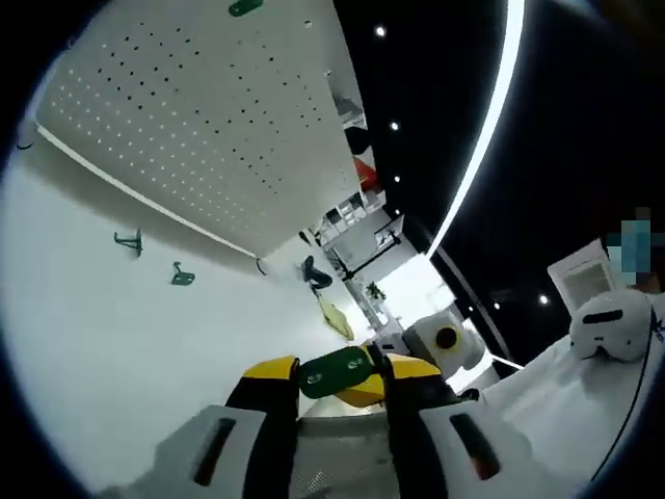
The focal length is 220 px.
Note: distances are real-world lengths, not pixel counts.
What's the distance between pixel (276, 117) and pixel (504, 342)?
610.6 centimetres
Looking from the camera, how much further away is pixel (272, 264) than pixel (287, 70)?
48.7 centimetres
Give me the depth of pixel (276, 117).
30.6 centimetres
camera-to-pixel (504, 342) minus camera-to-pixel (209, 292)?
364.3 centimetres
